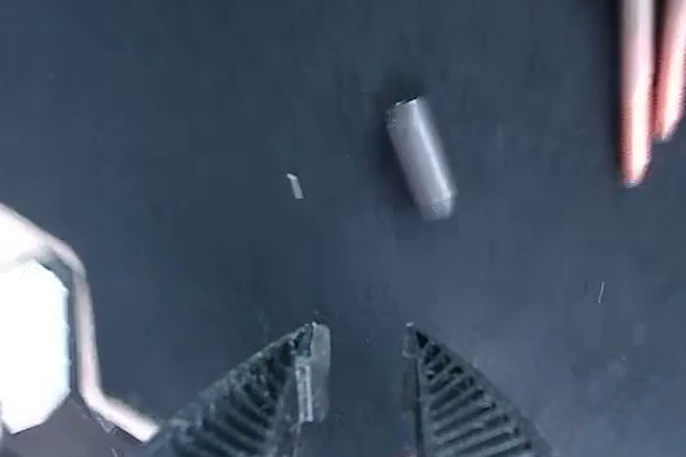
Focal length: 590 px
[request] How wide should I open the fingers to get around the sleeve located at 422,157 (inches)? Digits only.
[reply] 0.7
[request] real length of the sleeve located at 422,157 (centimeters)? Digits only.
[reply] 4.7
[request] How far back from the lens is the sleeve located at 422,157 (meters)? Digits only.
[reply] 0.216
